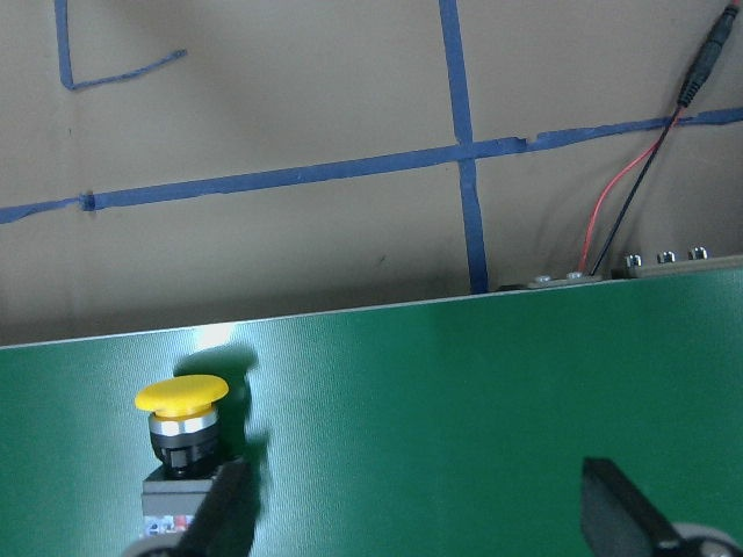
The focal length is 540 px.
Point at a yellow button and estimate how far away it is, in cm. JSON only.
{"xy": [179, 397], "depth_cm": 24.5}
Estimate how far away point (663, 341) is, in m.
0.240
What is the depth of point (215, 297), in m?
0.332
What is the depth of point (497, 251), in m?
0.315
